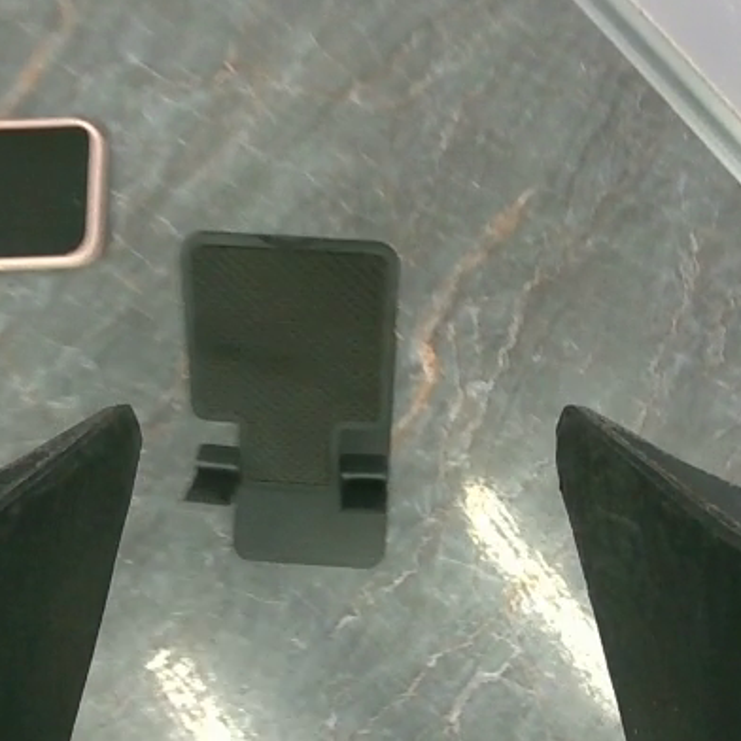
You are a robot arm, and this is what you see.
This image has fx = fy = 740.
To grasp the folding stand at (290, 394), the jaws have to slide left.
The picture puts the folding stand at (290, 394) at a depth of 10in.
